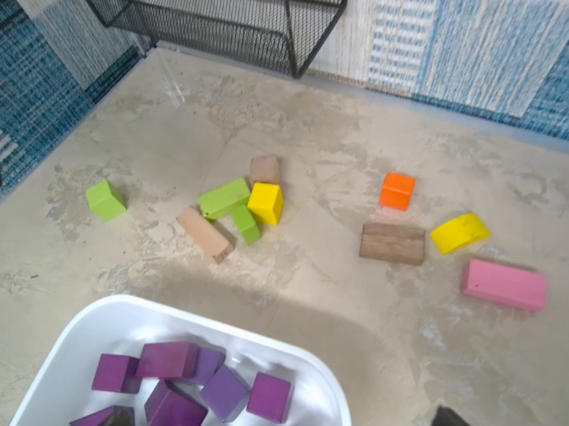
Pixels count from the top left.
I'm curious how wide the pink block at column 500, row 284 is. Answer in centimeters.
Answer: Around 3.2 cm.
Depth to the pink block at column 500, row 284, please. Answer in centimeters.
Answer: Around 26.7 cm.
